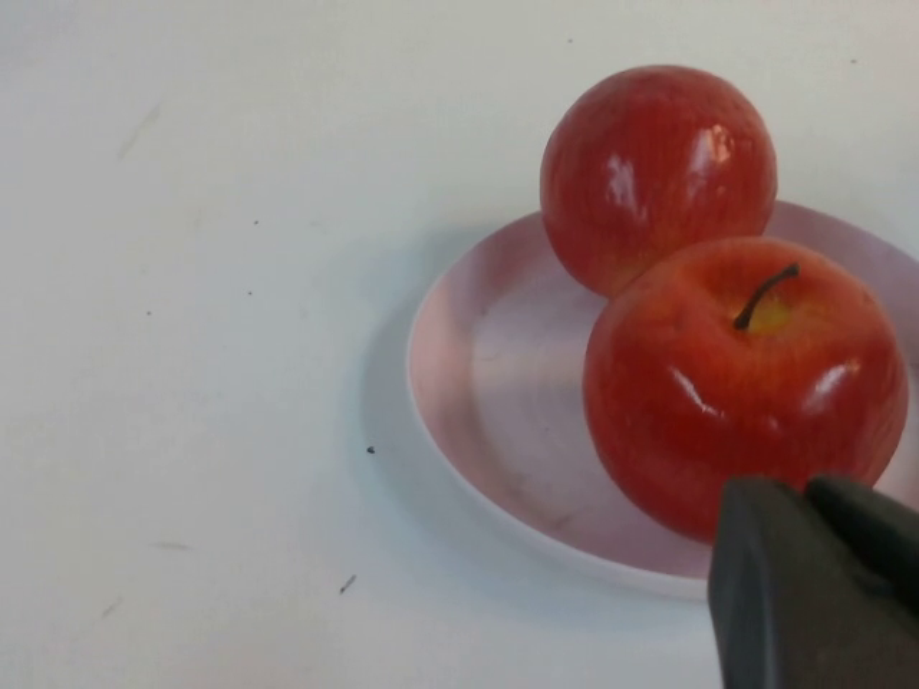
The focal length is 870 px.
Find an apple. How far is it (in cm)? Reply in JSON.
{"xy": [748, 359], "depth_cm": 20.8}
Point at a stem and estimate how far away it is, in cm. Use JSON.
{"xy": [793, 272], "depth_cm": 21.8}
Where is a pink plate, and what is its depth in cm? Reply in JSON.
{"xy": [503, 323], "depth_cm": 32.8}
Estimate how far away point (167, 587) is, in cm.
25.7
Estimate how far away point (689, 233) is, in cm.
27.7
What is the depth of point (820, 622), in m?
0.07
